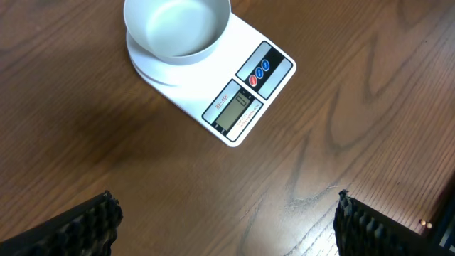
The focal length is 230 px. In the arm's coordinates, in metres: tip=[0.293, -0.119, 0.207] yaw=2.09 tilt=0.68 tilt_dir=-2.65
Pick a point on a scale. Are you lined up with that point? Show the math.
Scale: at (225, 88)
Where the gripper would land, going straight down: (224, 189)
Offset right in the image ≈ -0.001 m
Offset up in the image ≈ 0.132 m
Image right, in the arm's axes = (cos(yaw), sin(yaw)) = (cos(2.09), sin(2.09)) = (-0.496, 0.868)
Image up, in the arm's axes = (-sin(yaw), cos(yaw)) = (-0.868, -0.496)
Move = offset right × image right + offset up × image up = -0.001 × (-0.496, 0.868) + 0.132 × (-0.868, -0.496) = (-0.114, -0.066) m
Target = tip + move = (0.293, -0.119) + (-0.114, -0.066) = (0.179, -0.185) m
Length of the move = √((-0.114)² + (-0.066)²) = 0.132 m
Lined up (within 0.02 m)? 0.132 ≥ 0.02, so no
